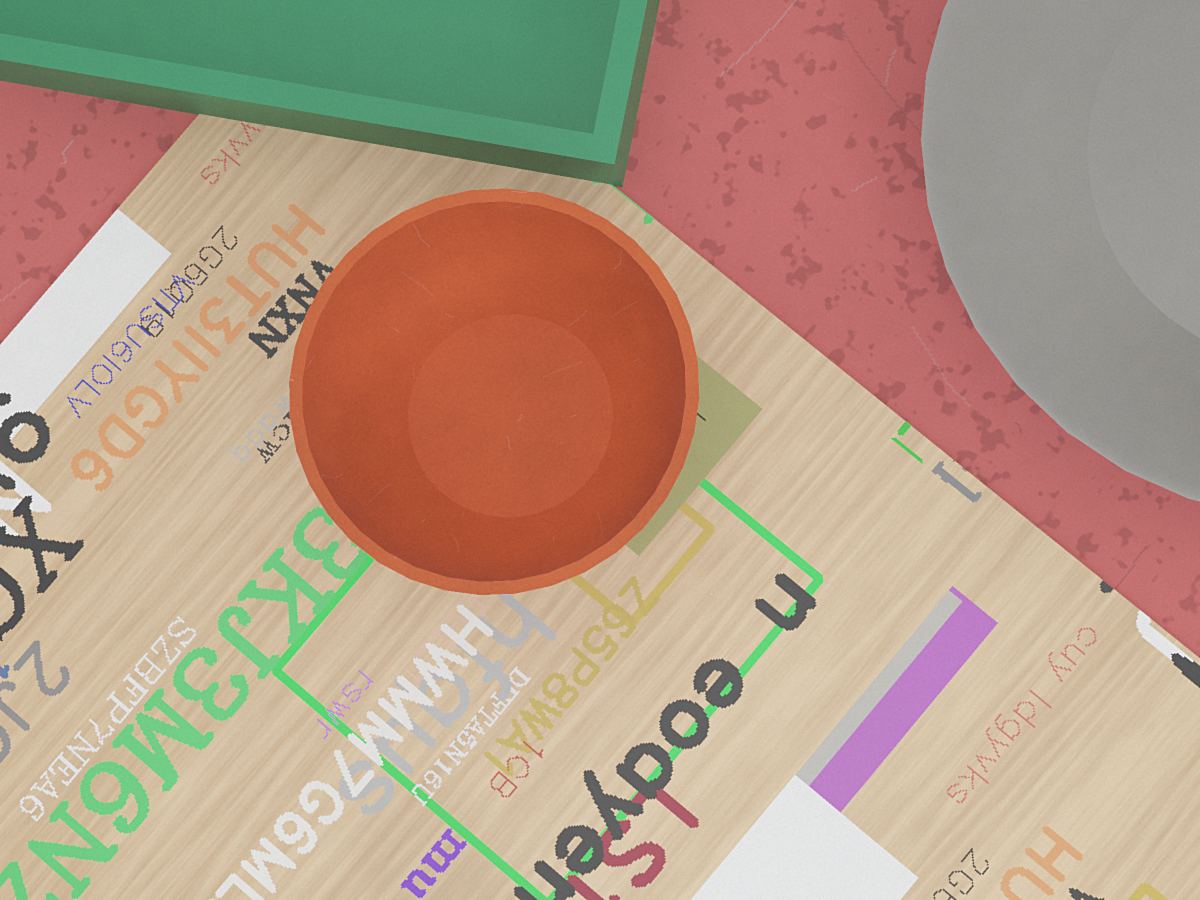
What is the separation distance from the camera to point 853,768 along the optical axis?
777mm

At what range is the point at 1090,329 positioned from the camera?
2.552 ft

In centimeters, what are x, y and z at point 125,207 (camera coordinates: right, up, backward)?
(-11.4, 5.8, -81.4)

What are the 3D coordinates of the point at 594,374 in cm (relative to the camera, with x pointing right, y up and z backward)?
(-0.1, 1.8, -79.3)

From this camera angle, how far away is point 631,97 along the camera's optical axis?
31.17 inches

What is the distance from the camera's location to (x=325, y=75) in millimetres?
813

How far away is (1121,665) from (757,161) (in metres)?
0.146

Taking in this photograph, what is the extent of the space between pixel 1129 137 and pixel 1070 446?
74mm

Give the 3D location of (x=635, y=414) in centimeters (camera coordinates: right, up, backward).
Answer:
(0.8, 0.8, -78.6)

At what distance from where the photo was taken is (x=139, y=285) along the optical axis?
81.1 centimetres

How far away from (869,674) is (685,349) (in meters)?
0.088

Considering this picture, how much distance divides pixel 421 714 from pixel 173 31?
17.6cm

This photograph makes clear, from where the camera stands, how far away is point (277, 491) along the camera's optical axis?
31.48 inches

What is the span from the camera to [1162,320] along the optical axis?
2.570 feet

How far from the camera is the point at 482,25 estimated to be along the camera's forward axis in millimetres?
812

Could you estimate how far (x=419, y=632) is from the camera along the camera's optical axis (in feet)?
2.595

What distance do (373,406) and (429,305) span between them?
27 millimetres

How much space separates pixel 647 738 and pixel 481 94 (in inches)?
6.24
